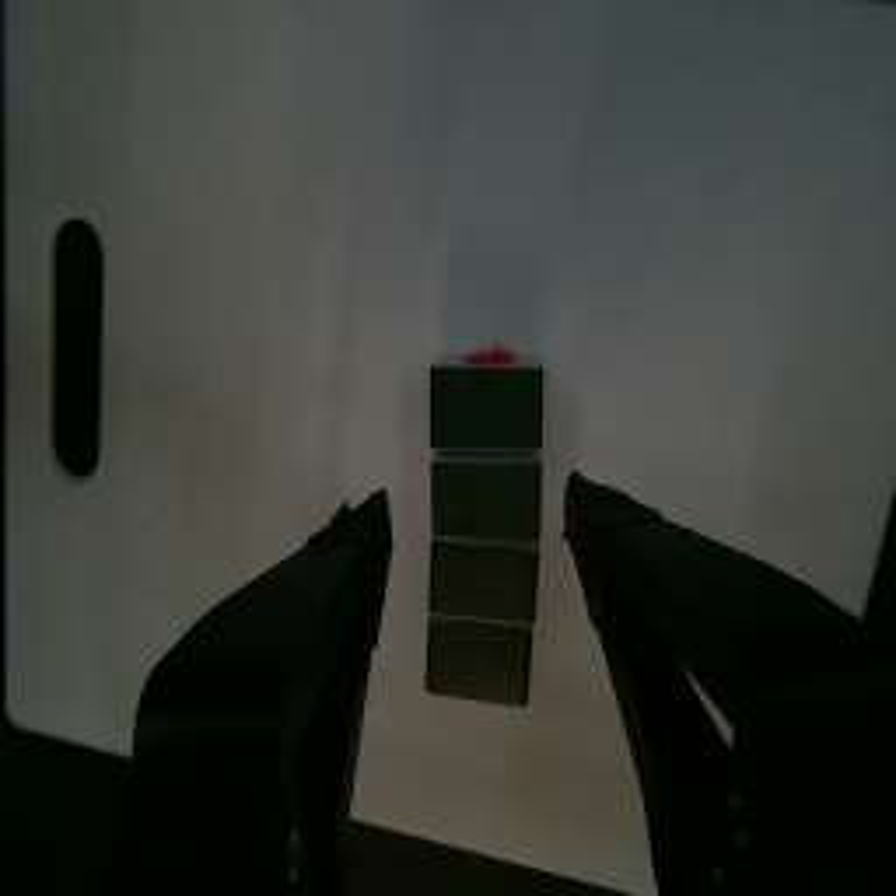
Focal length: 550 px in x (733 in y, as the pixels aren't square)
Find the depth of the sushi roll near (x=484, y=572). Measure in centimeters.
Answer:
18.1 centimeters
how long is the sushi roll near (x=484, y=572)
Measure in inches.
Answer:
1.3 inches
